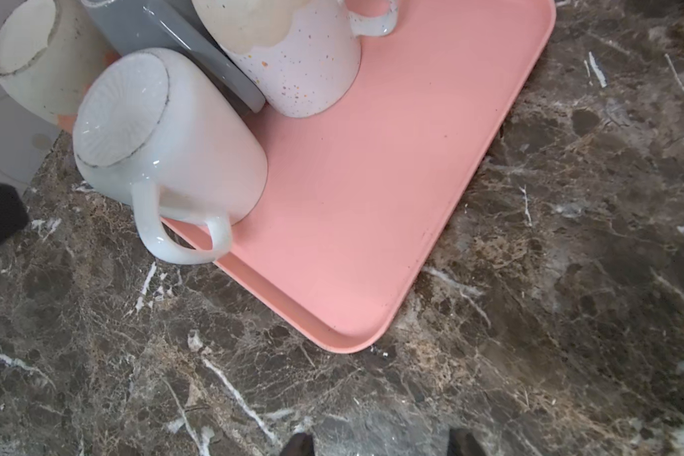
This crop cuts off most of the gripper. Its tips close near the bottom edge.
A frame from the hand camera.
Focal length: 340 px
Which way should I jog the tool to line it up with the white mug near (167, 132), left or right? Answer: left
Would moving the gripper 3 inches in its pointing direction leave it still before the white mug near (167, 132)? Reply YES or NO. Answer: YES
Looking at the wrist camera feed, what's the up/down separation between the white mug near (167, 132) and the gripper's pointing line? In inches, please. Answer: up: 2.4
